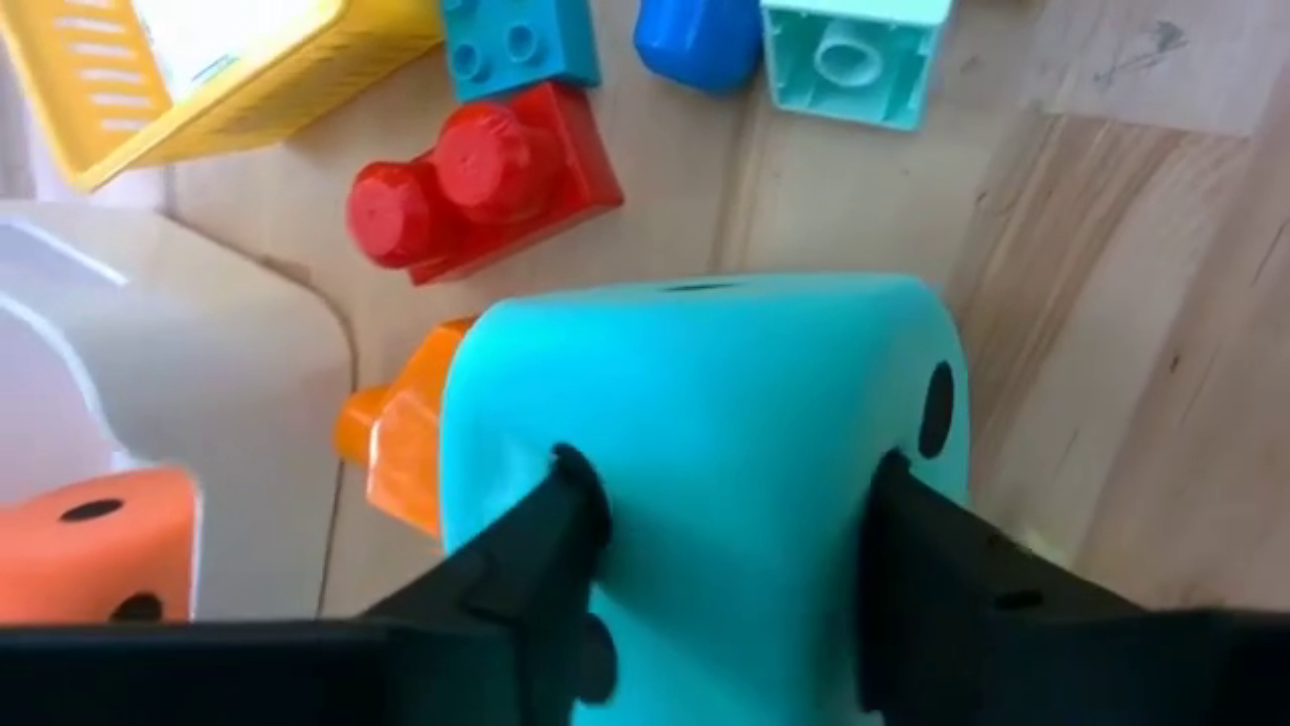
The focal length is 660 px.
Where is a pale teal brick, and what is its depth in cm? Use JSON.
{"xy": [857, 57], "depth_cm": 12.3}
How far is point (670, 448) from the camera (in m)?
0.087
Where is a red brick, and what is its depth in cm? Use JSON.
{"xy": [484, 182], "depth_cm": 14.5}
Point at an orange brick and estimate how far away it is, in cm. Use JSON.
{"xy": [394, 436], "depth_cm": 18.3}
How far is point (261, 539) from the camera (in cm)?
21.1
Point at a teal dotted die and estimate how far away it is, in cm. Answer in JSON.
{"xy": [694, 404], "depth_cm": 8.6}
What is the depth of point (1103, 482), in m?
0.146
